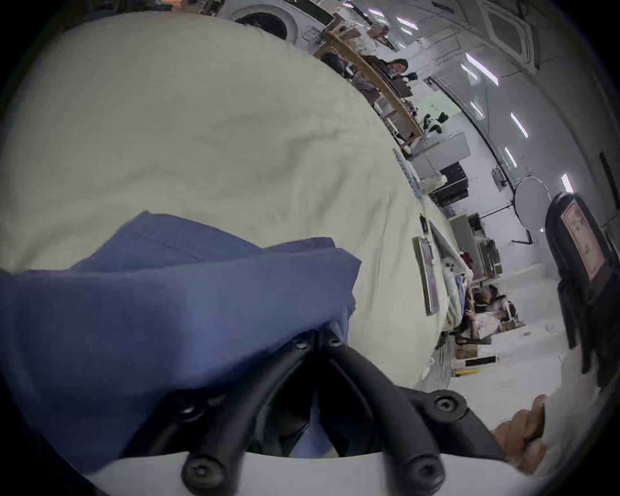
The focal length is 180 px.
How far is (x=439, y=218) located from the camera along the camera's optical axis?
1619mm

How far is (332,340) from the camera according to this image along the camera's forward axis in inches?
3.55

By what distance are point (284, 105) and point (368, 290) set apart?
246 millimetres

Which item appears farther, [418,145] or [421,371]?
[418,145]

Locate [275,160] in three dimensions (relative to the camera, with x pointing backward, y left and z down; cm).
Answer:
(-14.7, 3.0, -7.7)

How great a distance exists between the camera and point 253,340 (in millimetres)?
83

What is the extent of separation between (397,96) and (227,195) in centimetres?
174.7

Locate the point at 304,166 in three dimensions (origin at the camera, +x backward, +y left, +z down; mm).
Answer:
(-170, 6, -81)

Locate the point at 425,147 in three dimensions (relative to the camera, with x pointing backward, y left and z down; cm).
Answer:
(-332.4, -269.4, -236.0)

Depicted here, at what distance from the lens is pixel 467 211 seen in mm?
5052

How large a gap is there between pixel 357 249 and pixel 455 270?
0.504 metres

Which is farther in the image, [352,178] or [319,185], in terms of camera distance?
[352,178]

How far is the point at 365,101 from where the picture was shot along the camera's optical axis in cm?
68.7

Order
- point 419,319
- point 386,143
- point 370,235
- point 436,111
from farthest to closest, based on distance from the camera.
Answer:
point 436,111 > point 386,143 > point 419,319 > point 370,235

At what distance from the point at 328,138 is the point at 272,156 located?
0.123 metres

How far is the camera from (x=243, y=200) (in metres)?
0.116

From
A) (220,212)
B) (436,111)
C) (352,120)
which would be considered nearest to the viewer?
(220,212)

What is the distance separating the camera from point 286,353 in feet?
0.268

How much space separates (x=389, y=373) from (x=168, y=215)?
0.251 meters

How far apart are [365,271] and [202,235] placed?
0.510 feet

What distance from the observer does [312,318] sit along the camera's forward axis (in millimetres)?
105

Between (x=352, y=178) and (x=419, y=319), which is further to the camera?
(x=419, y=319)

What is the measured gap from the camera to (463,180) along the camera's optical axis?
4.057 meters
